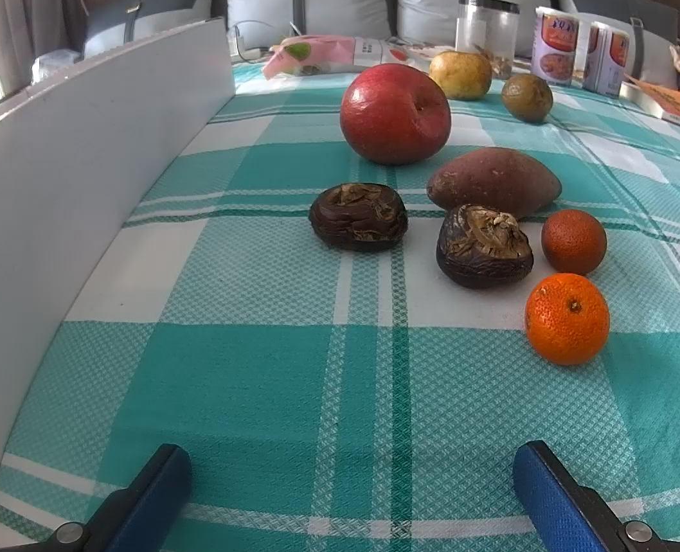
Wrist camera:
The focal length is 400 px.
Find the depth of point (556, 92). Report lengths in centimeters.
43.2
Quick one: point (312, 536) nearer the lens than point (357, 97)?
yes
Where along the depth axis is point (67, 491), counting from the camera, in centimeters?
9.7
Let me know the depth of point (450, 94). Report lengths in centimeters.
36.6
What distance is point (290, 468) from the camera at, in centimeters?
10.5
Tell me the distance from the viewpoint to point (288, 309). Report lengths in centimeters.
15.5
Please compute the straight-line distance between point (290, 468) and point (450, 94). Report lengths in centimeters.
37.8
